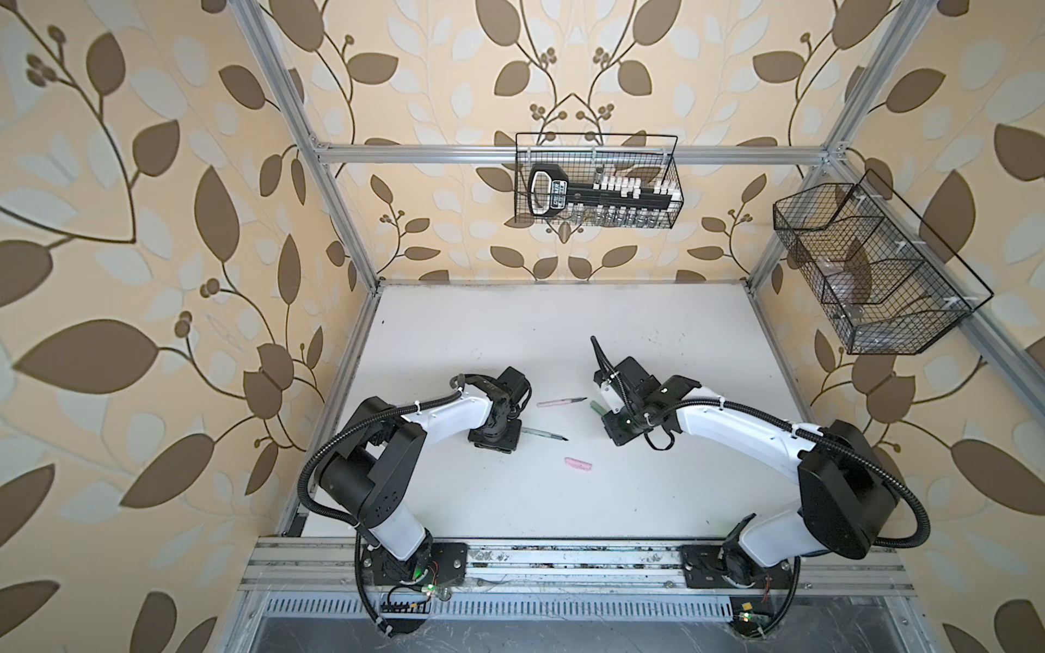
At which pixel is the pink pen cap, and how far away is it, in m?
(569, 462), 0.877 m
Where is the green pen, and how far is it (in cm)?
(541, 433), 91.3 cm
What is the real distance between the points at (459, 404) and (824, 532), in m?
0.48
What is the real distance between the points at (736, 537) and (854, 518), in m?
0.27
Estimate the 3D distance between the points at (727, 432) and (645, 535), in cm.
37.5
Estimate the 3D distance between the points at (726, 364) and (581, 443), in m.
0.45
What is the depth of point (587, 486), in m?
0.86
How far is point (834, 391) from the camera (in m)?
0.94
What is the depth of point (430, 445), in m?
0.54
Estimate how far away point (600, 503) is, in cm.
87.0
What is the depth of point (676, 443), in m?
0.69
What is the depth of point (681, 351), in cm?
107.4
